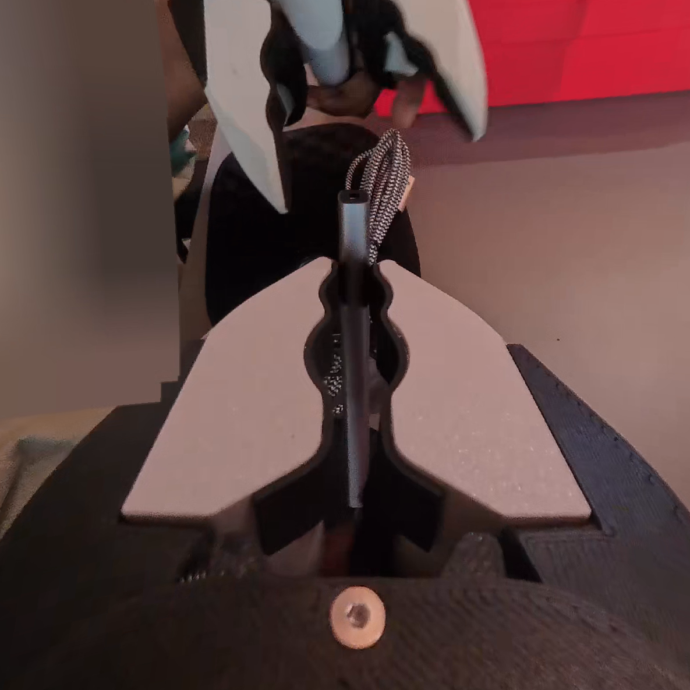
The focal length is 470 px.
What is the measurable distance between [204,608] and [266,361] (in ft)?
0.15

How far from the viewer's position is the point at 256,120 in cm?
15.7

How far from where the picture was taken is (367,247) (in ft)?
0.43

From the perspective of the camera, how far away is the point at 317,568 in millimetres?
193

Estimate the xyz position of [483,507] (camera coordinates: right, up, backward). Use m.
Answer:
(0.019, -0.022, -0.067)

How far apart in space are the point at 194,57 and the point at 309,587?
0.18 metres

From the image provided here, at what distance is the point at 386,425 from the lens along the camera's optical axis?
79 millimetres

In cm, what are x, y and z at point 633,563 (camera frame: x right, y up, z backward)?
(3.6, -2.7, -6.1)

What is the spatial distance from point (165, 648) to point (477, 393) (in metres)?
0.06

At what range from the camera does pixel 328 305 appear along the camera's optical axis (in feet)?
0.35

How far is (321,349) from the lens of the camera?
10.1 centimetres

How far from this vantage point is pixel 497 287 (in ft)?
0.86

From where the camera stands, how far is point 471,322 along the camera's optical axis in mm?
101

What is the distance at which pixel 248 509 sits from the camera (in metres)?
0.07

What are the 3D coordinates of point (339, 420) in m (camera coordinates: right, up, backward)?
(-0.003, -0.033, -0.223)

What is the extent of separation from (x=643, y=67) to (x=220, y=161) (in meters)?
0.31
